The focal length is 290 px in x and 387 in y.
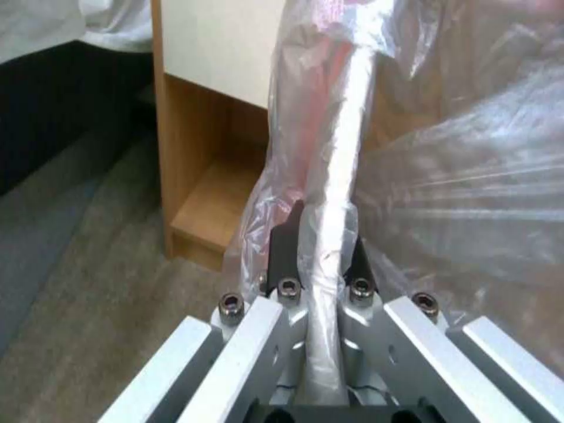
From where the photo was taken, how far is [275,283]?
10.6cm

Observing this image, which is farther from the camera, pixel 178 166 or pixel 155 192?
pixel 155 192

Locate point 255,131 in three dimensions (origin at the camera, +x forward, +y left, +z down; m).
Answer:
(0.729, 0.068, -0.150)

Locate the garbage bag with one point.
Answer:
[338, 193]

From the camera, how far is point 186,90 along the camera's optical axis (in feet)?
1.509

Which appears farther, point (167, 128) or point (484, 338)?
point (167, 128)

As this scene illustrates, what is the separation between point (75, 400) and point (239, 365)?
0.453m

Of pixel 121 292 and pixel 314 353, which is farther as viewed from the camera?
pixel 121 292

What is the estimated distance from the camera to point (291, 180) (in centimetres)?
15.4

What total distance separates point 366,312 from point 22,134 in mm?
403

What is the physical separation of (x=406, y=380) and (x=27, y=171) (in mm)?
441

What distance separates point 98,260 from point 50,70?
0.280 metres

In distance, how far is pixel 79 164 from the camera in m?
0.525

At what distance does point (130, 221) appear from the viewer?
0.590 m

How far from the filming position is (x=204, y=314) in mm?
511

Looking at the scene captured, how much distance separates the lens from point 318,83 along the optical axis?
0.131 metres

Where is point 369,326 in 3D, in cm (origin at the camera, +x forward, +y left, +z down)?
(9.3, -2.8, 2.8)

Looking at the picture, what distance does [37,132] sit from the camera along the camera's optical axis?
34.0 cm
